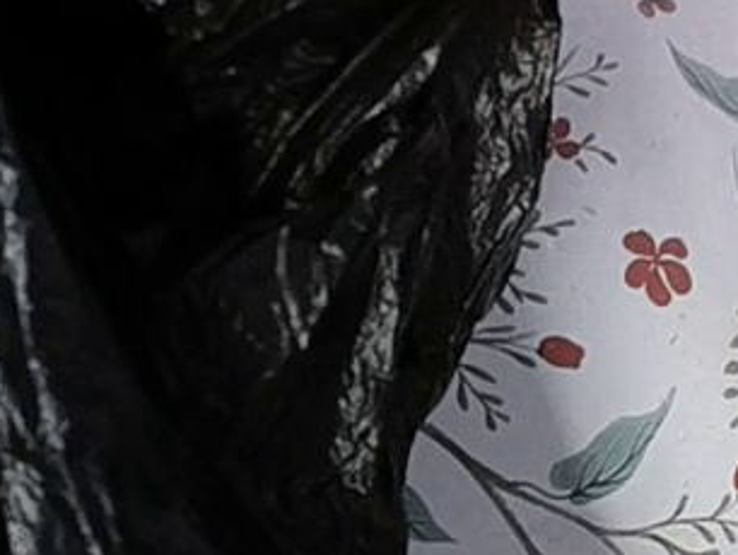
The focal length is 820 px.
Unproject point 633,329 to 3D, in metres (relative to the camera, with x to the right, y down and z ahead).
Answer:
(0.055, 0.010, 0.166)

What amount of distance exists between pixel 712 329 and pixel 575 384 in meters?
0.034

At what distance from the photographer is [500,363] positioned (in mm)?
163

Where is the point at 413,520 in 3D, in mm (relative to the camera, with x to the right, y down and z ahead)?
(9, 47, 155)

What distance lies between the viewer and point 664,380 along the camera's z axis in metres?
0.164

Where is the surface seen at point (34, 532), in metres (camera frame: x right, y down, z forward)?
(-0.031, 0.024, 0.070)

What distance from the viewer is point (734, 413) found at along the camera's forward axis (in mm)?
163

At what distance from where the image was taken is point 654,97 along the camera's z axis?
0.589 ft

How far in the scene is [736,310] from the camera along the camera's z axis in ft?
0.552

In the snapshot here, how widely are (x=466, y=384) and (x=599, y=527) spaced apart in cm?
4.0

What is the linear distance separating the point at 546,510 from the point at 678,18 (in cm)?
12.0

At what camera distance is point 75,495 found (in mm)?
70

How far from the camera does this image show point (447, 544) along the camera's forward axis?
0.154 metres

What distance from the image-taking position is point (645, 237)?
171 mm

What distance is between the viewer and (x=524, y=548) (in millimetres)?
155
